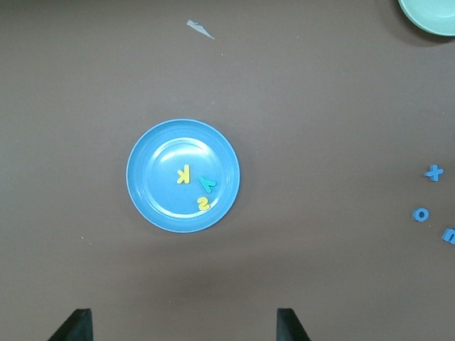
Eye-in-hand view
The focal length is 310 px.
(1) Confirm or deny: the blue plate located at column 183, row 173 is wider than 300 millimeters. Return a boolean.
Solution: False
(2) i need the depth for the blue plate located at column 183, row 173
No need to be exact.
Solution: 56 centimeters
